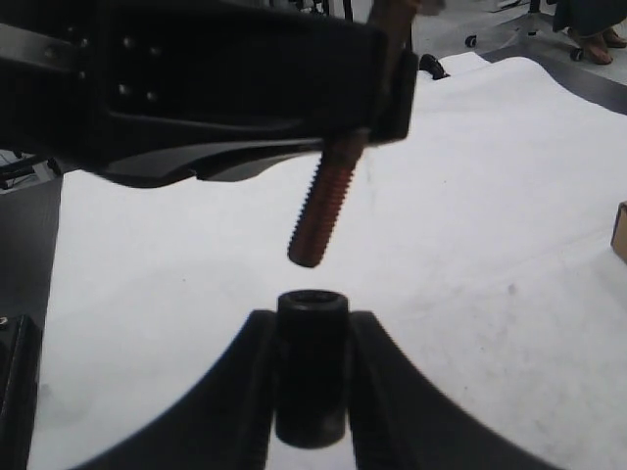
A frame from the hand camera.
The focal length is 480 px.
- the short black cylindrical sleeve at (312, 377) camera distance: 0.105 metres
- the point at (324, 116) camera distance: 0.101 metres
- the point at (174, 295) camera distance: 0.401 metres
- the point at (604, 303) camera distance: 0.325 metres
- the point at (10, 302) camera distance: 0.430 metres
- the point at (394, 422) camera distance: 0.072 metres
